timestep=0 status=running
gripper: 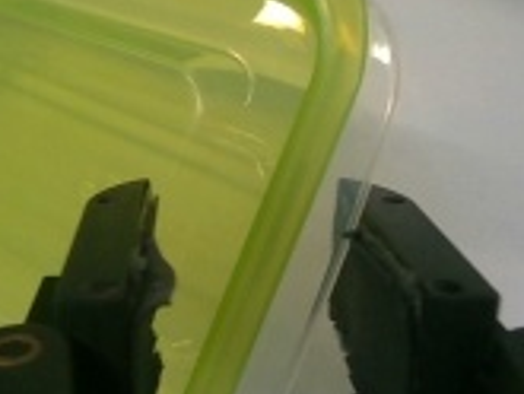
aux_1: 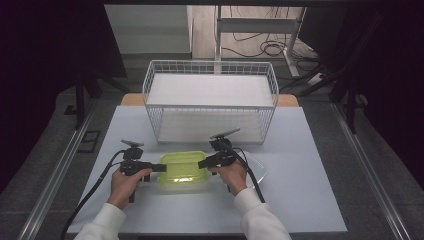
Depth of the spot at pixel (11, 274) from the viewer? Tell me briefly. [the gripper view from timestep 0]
Roughly 16.9 cm from the viewpoint.
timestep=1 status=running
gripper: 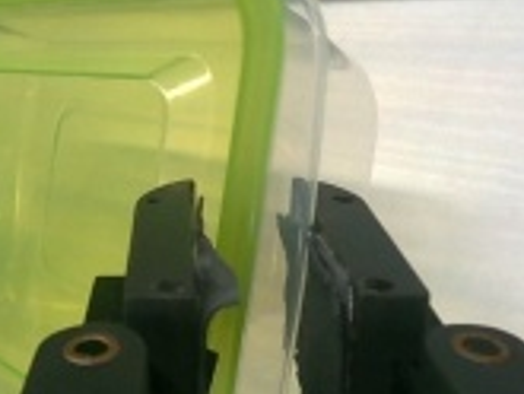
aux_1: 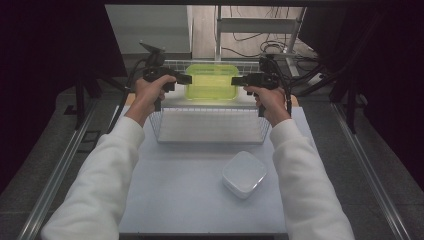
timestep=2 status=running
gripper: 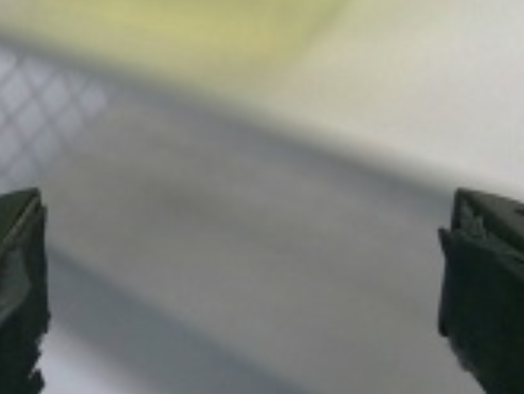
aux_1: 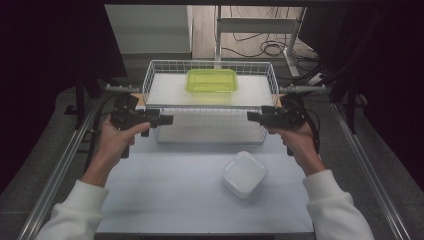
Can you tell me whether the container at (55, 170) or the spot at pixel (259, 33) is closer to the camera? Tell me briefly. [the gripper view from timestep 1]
Closer: the spot at pixel (259, 33)
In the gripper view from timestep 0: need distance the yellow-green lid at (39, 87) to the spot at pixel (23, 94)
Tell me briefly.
Best guess: 0.5 cm.
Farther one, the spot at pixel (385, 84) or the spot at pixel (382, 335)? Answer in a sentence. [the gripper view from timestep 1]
That would be the spot at pixel (385, 84).
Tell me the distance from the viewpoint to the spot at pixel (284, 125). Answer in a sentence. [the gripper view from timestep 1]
I'd say 8.9 cm.
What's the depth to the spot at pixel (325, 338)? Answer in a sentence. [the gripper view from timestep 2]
I'd say 35.4 cm.
